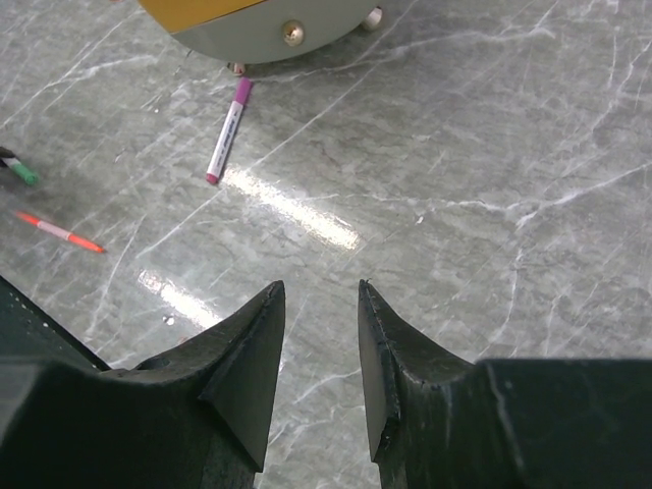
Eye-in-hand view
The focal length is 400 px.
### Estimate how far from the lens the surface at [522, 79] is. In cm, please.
Its depth is about 38.5 centimeters.

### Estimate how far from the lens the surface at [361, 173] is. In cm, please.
Its depth is about 39.5 centimeters.

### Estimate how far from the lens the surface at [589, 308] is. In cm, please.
Its depth is about 32.7 centimeters.

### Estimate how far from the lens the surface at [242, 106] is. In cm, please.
Its depth is about 43.8 centimeters.

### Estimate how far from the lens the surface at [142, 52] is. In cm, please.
Its depth is about 49.1 centimeters.

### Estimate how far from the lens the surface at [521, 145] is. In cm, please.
Its depth is about 37.0 centimeters.

